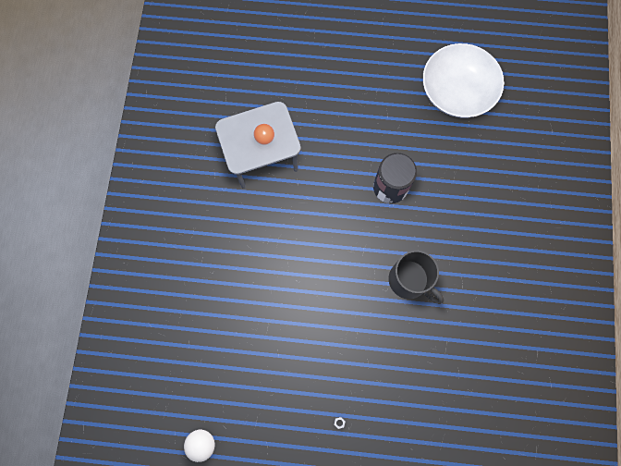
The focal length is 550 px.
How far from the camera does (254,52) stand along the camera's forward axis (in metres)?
1.242

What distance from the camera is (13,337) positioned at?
179.0cm

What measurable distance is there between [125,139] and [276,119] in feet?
1.180

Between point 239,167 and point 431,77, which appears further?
point 431,77

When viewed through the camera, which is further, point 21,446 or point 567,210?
point 21,446

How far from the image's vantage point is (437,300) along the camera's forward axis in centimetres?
106.5

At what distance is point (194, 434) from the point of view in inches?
39.95

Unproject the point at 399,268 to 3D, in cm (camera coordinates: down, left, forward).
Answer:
(7.3, -18.3, 112.4)

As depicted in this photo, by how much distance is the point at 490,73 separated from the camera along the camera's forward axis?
1.200 m

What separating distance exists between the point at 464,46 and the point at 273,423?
886 mm

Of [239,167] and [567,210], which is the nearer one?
[239,167]

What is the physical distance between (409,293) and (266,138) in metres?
0.400

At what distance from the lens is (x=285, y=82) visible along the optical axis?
1225 millimetres

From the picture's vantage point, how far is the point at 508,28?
1253mm

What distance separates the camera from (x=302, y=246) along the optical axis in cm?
114.0

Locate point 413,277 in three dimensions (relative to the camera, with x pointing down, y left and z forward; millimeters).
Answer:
(92, -211, 1120)

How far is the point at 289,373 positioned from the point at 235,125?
50.0 centimetres

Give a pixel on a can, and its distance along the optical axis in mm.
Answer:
[395, 177], 1057 mm

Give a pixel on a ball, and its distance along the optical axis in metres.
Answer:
[263,134], 1.030 metres

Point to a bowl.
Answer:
(463, 80)
